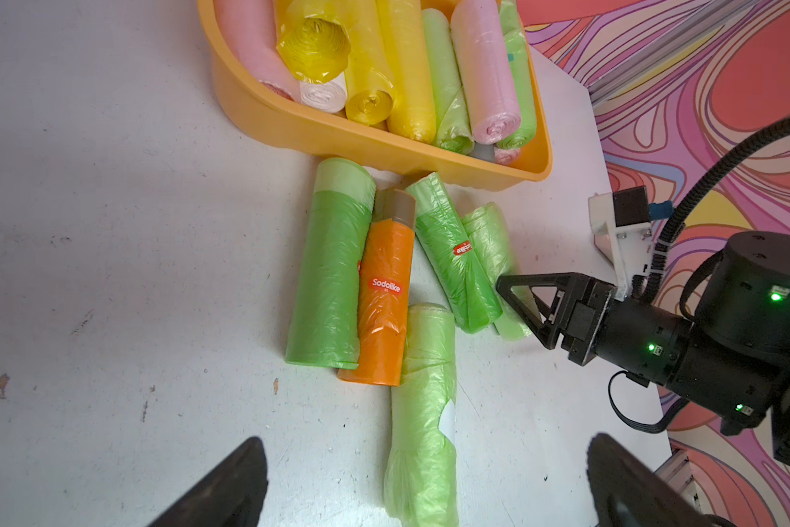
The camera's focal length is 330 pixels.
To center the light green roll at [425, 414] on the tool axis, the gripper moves 0.1 inches to the right and 4.2 inches down.
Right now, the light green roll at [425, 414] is 5.9 inches from the gripper tips.
